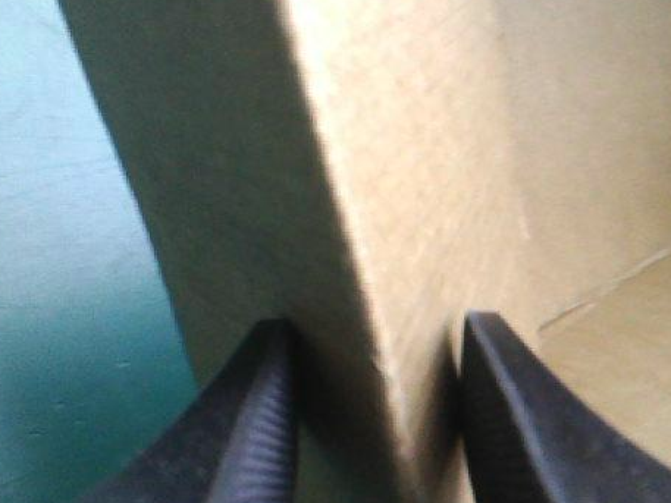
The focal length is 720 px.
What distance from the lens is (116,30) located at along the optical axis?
12.1cm

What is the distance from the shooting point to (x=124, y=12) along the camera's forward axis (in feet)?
0.381

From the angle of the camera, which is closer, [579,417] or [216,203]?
[579,417]

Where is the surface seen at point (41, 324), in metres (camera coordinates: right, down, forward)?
(-0.118, 0.029, 0.306)

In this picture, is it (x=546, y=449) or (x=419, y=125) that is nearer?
(x=546, y=449)

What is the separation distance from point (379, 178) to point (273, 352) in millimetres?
29

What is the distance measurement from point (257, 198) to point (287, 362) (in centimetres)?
2.4

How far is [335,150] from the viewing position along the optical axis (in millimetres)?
94

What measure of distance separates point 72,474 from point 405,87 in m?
0.238

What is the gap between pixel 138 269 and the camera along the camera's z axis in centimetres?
33.0

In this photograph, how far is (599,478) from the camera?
7.3 cm

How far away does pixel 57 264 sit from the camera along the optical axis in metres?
0.316

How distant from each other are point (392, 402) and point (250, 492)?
0.029 meters

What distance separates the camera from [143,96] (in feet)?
0.407

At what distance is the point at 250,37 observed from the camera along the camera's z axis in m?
0.093

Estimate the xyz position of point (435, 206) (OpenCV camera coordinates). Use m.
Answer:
(0.018, -0.008, 0.131)

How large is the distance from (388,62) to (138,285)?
0.239 meters

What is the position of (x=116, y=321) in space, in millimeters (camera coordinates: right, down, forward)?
(-92, 29, 319)

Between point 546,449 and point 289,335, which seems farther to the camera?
point 289,335

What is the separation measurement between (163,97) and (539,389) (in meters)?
0.073

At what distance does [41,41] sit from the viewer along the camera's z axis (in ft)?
1.114
